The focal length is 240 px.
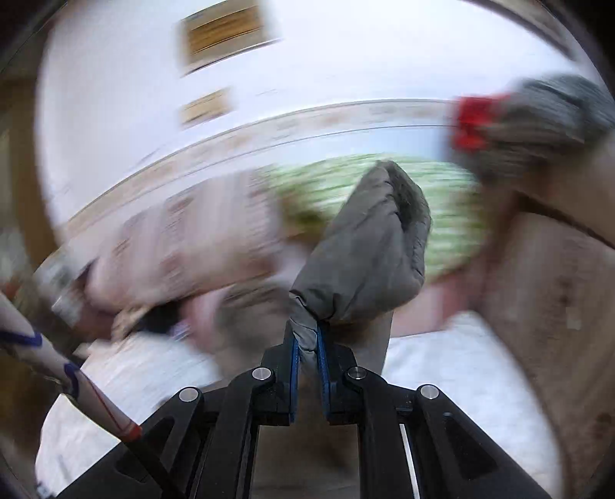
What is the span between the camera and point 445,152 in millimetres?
656

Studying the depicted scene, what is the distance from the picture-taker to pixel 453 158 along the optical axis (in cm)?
59.5

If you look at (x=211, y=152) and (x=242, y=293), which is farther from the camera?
(x=211, y=152)

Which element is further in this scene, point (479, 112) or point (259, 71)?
point (259, 71)

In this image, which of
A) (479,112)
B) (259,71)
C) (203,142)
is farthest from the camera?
(203,142)

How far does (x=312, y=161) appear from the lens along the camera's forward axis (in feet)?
2.331

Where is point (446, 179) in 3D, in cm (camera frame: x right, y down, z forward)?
(36.2, -21.9, 49.5)

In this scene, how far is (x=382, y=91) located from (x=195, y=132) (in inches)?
25.77

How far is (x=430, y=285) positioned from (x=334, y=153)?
1.621ft

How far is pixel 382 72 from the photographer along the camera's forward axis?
0.560 metres

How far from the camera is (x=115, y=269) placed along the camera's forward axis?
636mm

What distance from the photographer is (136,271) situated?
2.018ft

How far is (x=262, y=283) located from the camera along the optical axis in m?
0.560

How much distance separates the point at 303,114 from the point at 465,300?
0.753 metres

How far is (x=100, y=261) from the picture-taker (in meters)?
0.699

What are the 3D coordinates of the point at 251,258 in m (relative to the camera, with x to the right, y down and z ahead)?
(-0.128, -0.016, 0.565)

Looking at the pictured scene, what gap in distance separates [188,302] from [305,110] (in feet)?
2.360

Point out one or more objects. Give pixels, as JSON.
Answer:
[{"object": "raised sleeve", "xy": [365, 261]}]
